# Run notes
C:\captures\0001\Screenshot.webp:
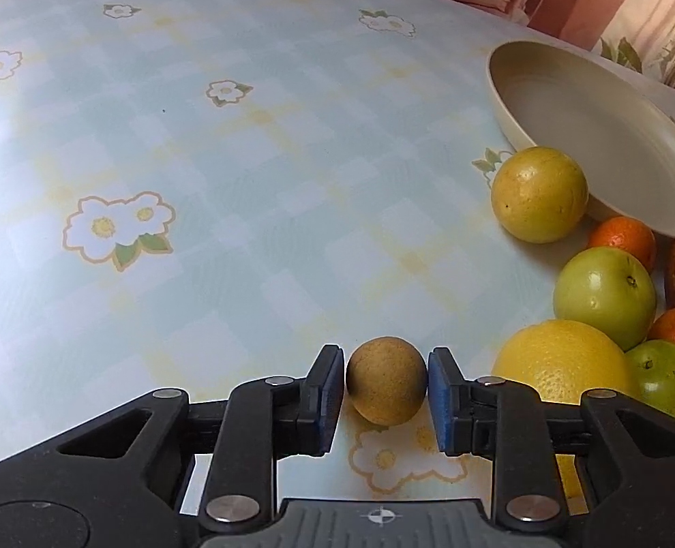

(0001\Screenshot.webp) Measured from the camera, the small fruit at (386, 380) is 14.6cm away.
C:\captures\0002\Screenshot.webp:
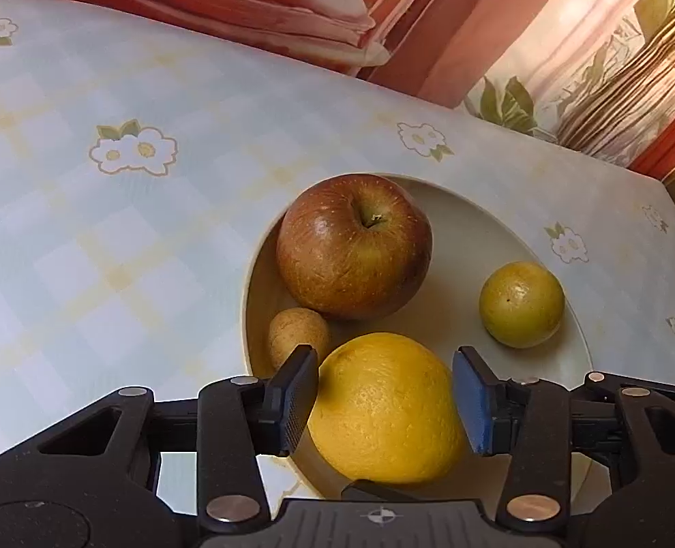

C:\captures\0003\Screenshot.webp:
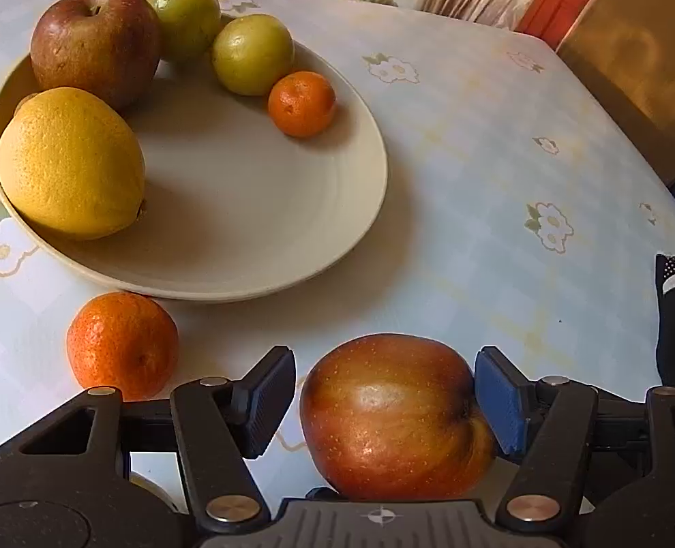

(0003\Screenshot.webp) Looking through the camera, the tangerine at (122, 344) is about 14.9cm away.
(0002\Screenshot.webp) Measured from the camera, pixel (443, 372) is 16.2cm away.
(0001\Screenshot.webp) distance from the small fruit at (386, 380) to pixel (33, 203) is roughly 15.9cm
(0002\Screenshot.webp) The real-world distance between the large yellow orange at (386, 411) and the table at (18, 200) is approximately 18.1cm.
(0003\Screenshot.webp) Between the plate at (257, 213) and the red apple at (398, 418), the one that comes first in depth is the red apple.
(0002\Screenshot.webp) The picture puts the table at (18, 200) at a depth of 19.7cm.
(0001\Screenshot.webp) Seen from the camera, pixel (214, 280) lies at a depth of 19.0cm.
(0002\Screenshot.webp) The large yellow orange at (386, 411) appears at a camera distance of 15.0cm.
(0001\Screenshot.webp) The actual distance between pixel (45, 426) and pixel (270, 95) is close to 19.8cm.
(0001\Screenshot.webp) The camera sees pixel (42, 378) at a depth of 15.1cm.
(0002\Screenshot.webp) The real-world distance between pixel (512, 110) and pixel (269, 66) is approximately 34.2cm.
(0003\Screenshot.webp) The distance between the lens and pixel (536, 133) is 38.3cm.
